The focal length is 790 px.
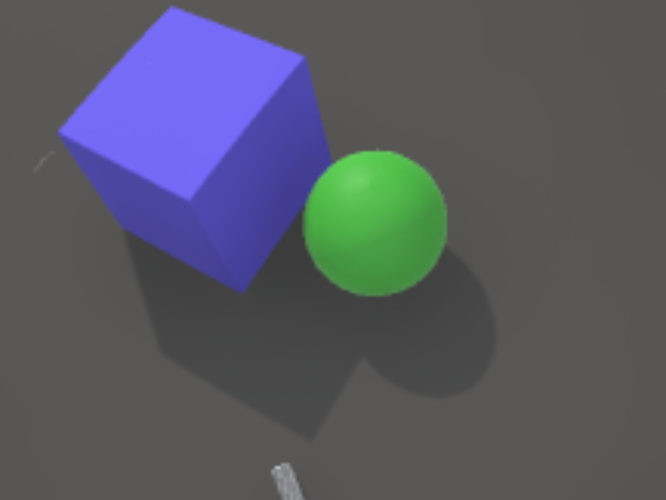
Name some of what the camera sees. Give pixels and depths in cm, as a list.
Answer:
- ball (374, 223): 21.3 cm
- block (205, 143): 21.6 cm

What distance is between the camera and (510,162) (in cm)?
26.3

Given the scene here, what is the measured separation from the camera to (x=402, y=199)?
0.21 meters

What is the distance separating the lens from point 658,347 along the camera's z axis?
0.22 meters

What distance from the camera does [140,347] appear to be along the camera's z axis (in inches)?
9.94

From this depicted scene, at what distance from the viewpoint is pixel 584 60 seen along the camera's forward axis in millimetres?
281

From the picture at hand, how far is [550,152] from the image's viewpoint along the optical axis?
10.34 inches

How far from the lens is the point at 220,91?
0.738ft

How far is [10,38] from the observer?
339 mm
